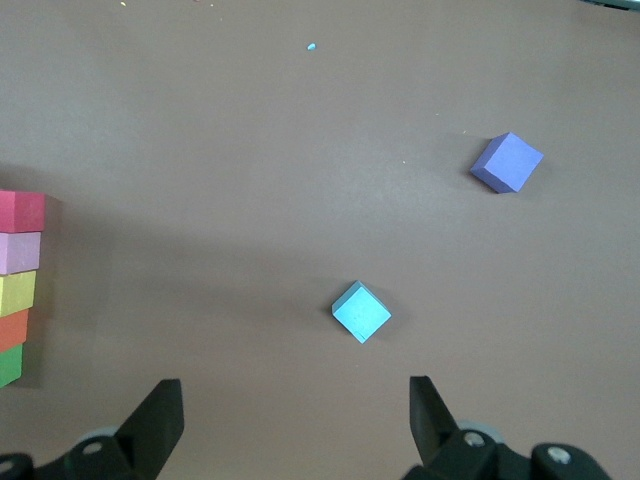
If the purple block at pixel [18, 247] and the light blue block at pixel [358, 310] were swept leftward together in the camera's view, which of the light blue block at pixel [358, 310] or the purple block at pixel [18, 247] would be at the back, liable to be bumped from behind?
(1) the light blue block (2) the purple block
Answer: 1
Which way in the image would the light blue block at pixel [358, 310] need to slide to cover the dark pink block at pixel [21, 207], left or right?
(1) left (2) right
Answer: 1
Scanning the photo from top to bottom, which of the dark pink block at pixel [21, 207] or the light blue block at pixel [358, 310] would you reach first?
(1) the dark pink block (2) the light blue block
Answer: 1
